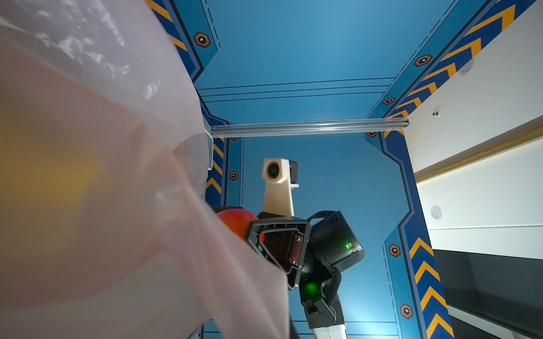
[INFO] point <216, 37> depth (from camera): 52.0cm.
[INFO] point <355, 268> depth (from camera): 78.0cm.
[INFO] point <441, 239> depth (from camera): 203.6cm.
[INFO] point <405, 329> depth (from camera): 71.8cm.
